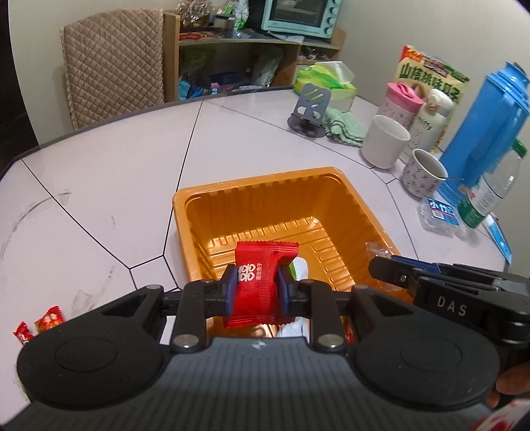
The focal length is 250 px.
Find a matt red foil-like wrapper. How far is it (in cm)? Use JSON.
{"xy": [261, 282], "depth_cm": 14.5}
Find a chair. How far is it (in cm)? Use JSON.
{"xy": [112, 59], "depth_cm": 72.5}
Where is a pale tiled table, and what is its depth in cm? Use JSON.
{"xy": [116, 159], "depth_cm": 35.9}
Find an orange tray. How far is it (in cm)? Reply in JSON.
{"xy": [251, 189], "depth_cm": 27.4}
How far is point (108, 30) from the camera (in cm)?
63.1
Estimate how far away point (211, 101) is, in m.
0.520
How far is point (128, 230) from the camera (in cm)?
28.2
